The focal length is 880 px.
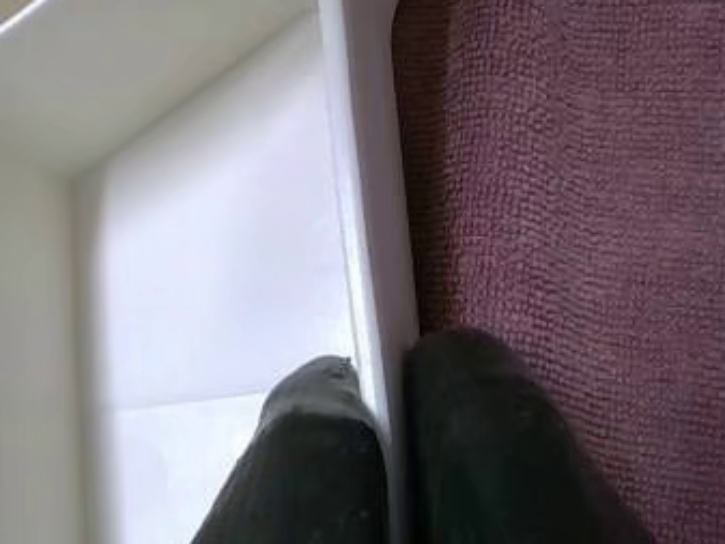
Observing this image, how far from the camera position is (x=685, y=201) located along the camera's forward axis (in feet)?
0.339

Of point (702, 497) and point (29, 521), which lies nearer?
point (702, 497)

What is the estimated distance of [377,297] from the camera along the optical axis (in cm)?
8.7

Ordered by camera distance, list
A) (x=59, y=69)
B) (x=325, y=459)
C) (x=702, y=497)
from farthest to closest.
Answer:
1. (x=59, y=69)
2. (x=702, y=497)
3. (x=325, y=459)

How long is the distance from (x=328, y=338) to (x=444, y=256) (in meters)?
0.019

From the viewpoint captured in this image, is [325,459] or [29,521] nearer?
[325,459]

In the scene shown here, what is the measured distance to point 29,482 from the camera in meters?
0.128

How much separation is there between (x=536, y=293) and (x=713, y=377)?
21mm

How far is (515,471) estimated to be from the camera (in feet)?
0.220

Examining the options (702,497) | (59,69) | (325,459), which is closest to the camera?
(325,459)

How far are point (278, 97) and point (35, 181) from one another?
4.3cm

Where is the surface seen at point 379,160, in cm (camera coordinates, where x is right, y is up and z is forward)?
(0.2, 1.3, 10.0)

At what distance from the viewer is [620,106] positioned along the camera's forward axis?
10.8cm

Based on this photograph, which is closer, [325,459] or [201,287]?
[325,459]

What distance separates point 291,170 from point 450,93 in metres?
0.026

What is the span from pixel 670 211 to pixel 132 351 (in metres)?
0.080

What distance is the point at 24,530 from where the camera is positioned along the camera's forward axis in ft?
0.409

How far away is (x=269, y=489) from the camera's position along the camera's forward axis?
6.7 cm

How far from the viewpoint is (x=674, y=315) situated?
10.1 cm

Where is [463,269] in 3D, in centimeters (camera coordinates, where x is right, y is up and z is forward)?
(1.2, 0.0, 10.8)

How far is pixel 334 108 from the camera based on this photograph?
0.095 metres

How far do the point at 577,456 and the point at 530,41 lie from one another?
0.194 ft

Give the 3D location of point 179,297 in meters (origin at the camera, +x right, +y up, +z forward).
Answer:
(-0.028, -0.004, 0.134)
